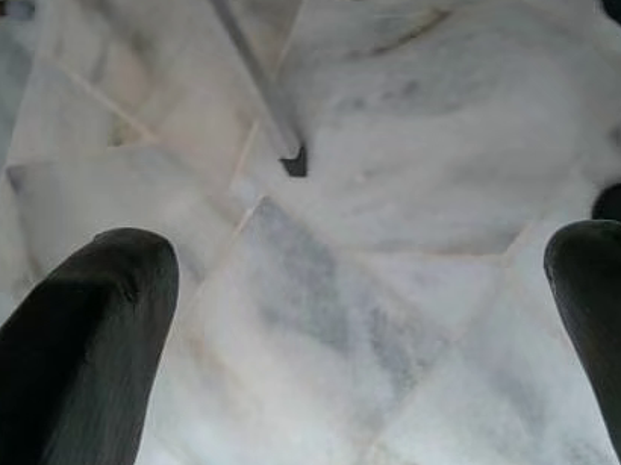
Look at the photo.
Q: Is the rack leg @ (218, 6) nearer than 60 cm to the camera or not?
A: yes
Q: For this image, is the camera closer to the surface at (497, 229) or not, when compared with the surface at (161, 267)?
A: no
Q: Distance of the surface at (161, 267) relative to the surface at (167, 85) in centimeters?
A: 65.2 cm
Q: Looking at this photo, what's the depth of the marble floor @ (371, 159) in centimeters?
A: 63.7 cm
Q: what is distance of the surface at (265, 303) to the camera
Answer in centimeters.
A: 70.6 cm
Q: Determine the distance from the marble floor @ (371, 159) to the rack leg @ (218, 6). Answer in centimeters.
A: 23.6 cm
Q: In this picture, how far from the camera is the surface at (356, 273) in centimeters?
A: 66.2 cm
